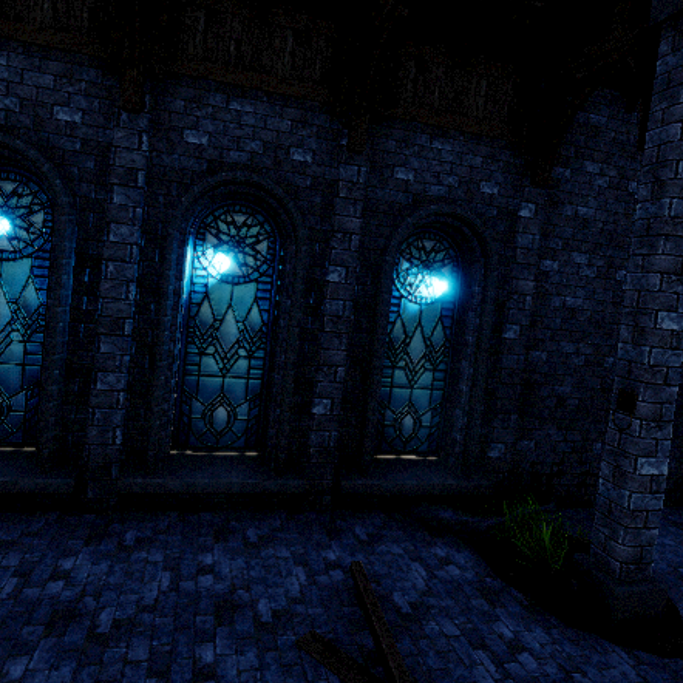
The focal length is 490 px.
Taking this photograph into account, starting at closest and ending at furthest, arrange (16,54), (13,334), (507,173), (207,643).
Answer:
1. (207,643)
2. (16,54)
3. (13,334)
4. (507,173)

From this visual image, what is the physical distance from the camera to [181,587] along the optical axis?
5405 millimetres

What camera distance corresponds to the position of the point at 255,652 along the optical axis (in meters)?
4.64

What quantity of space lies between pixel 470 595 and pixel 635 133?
7638mm

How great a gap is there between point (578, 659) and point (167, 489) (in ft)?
16.3

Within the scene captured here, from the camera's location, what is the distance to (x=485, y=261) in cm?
763

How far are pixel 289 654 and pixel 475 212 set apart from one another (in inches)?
245

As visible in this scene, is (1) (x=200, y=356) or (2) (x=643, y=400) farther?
(1) (x=200, y=356)

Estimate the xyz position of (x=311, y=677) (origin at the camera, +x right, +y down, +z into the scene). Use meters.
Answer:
(-0.26, 2.87, 4.44)

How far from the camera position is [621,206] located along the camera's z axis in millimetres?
8309

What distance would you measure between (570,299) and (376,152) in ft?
13.4

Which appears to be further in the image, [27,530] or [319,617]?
[27,530]

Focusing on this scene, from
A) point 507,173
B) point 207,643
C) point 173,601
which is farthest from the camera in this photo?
point 507,173

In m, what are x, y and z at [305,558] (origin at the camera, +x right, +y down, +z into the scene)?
(-0.45, 2.64, 6.25)

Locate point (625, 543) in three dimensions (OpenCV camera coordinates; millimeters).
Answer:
(3083, 2171, 5597)

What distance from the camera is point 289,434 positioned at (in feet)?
24.0

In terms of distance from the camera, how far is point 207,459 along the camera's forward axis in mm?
7231

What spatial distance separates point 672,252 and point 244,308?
211 inches

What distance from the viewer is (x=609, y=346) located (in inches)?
339

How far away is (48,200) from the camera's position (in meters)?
6.41

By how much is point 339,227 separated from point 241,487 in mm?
3856

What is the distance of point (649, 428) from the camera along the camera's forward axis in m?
5.45

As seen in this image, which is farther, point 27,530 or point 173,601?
point 27,530
